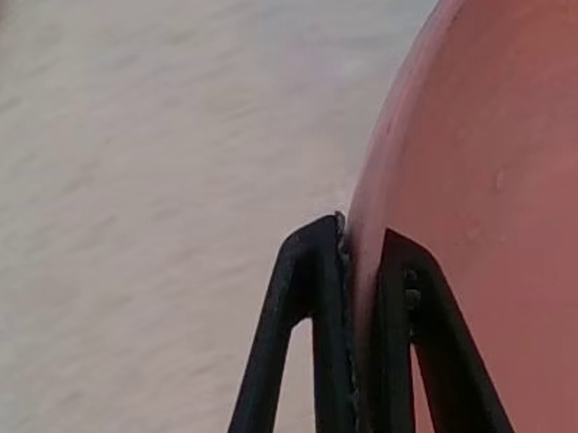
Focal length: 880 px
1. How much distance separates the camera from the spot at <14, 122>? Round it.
approx. 0.30 m
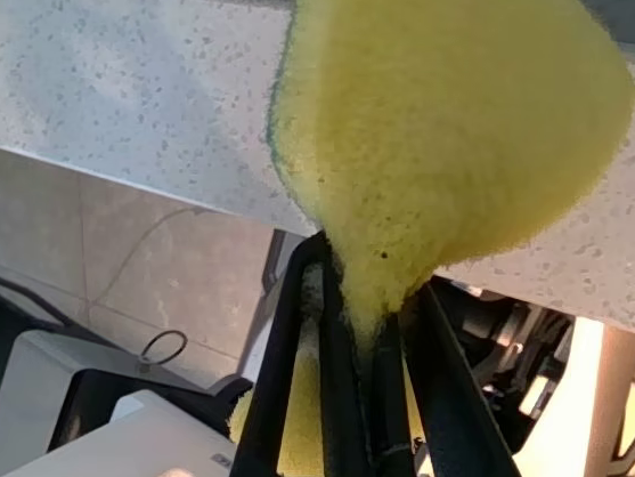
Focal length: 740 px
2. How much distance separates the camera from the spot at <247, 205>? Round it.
approx. 0.34 m
